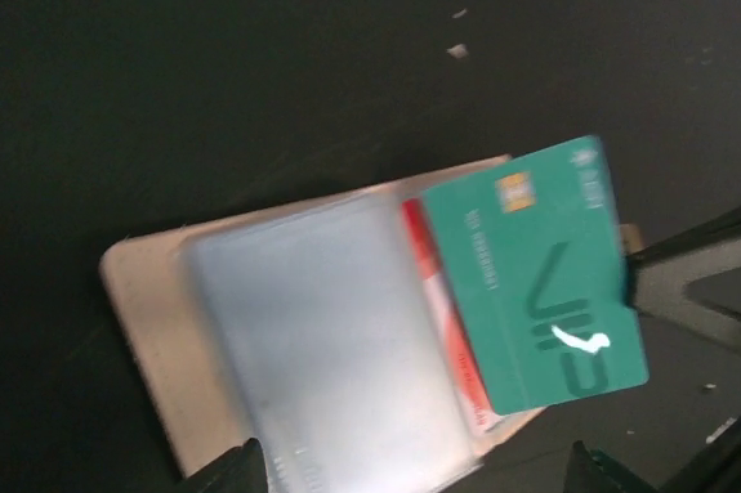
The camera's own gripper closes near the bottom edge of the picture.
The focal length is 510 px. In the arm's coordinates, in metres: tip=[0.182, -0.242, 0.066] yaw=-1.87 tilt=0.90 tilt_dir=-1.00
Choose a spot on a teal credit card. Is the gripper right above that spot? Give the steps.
Teal credit card: at (525, 231)
Spot straight below the gripper: (291, 450)
Gap right in the picture ~ 0.056 m
Gap up in the picture ~ 0.065 m
Picture right, in the arm's axes = (cos(yaw), sin(yaw)) = (cos(-1.87), sin(-1.87)) = (-0.295, -0.956)
Picture up, in the arm's axes = (-sin(yaw), cos(yaw)) = (0.956, -0.295)
Move = gap right * picture right + gap up * picture up = 0.056 * (-0.295, -0.956) + 0.065 * (0.956, -0.295) = (0.046, -0.073) m
Target = tip + move = (0.182, -0.242) + (0.046, -0.073) = (0.228, -0.315) m
Distance to move = sqrt(0.046**2 + (-0.073)**2) = 0.086 m
Lined up (within 0.02 m)? 0.086 >= 0.02, so no
